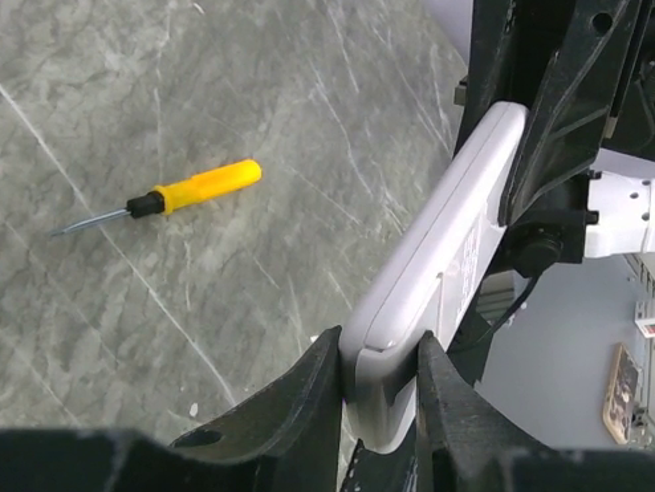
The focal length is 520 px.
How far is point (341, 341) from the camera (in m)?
0.126
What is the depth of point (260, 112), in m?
0.406
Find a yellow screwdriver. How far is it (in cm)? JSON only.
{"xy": [210, 184], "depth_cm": 34.7}
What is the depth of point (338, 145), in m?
0.461
